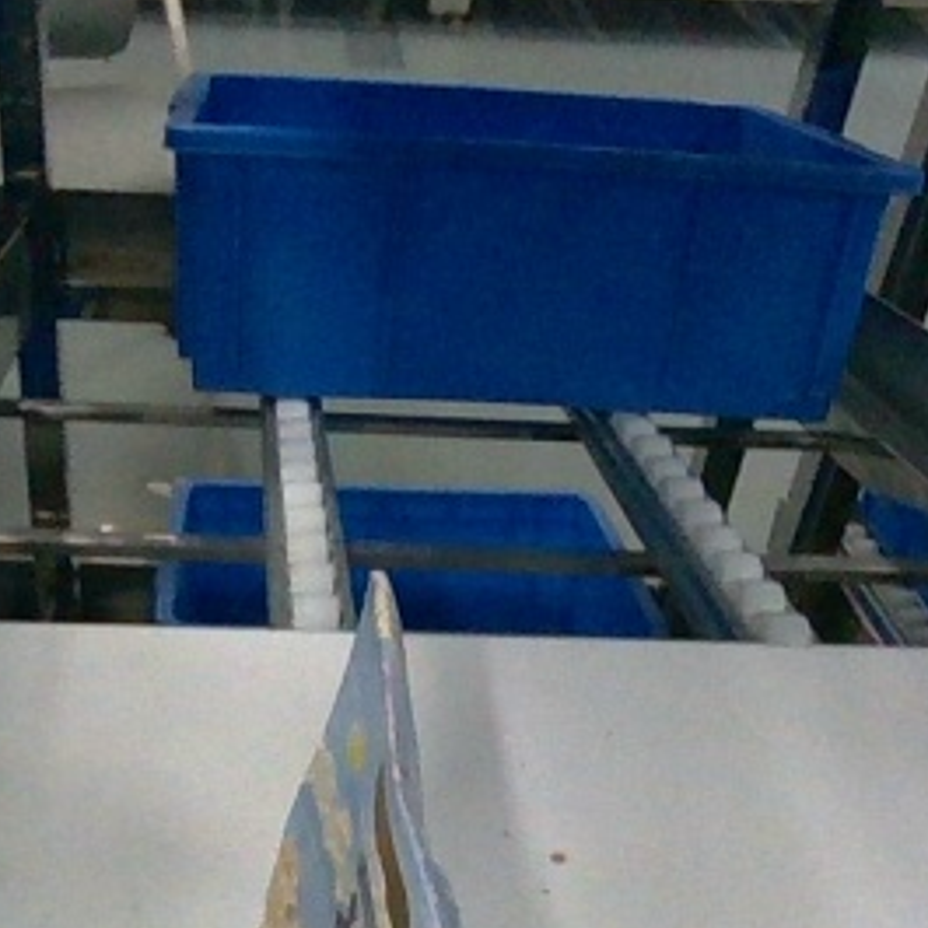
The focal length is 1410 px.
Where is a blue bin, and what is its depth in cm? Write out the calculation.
Pixel: (386, 236)
Opposite edges: (178, 231), (868, 262)
Size in pixels = √((868 − 178)² + (262 − 231)²) = 691 px
Actual size ≈ 44.2 cm
Distance = focal length × actual size ÷ size in pixels = 1410 × 44.2 ÷ 691 = 90.2 cm
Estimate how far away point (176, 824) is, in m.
0.458
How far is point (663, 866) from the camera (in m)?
0.456
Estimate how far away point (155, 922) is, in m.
0.426
